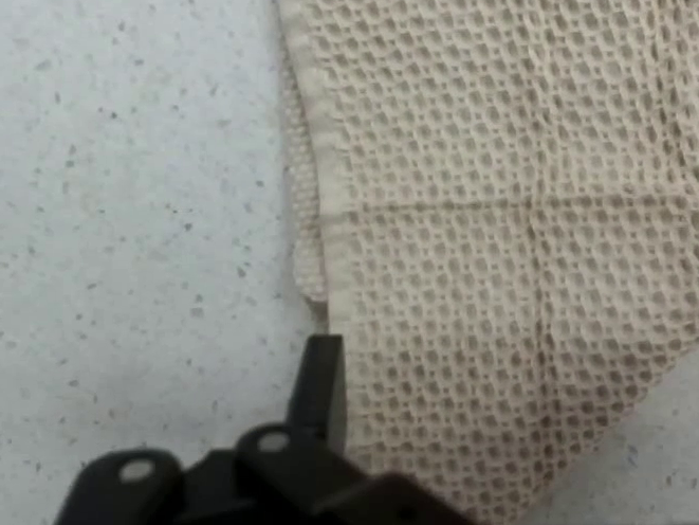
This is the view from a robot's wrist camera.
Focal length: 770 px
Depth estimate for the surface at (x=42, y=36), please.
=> about 239 millimetres
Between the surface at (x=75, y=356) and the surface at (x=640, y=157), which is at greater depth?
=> the surface at (x=75, y=356)
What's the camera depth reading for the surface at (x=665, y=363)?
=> about 212 millimetres
